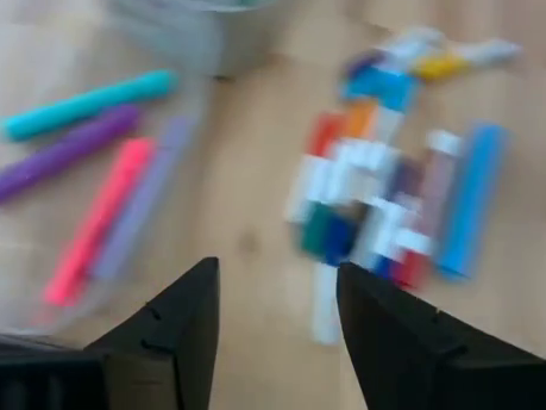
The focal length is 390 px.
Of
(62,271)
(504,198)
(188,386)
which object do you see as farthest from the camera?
(504,198)

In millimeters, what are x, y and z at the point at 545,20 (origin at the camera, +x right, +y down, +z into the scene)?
(231, -157, 342)

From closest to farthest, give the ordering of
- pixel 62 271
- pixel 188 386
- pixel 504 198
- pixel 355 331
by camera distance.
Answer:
pixel 188 386
pixel 355 331
pixel 62 271
pixel 504 198

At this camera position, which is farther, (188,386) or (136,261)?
(136,261)

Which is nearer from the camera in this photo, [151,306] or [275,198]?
[151,306]

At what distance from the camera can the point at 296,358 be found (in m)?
0.256

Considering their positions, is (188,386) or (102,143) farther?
(102,143)

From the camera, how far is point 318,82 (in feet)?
1.002

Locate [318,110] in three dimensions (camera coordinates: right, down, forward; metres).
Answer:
(0.034, -0.073, 0.300)

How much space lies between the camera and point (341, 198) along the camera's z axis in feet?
0.888

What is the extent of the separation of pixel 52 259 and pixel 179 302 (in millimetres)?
217

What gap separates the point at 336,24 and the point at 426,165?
5.38 inches

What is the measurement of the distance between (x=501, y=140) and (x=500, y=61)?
0.071 m

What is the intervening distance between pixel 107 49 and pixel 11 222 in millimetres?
148

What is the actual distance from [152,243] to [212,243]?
42 mm

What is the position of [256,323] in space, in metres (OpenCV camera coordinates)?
(-0.012, 0.080, 0.259)

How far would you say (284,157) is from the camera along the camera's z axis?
0.946 feet

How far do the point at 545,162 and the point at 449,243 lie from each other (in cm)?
10.6

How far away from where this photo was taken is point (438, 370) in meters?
0.062

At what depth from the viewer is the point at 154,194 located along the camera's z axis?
26.7 cm

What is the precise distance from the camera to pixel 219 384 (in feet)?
0.812

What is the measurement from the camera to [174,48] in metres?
0.276

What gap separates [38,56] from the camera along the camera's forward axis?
285mm
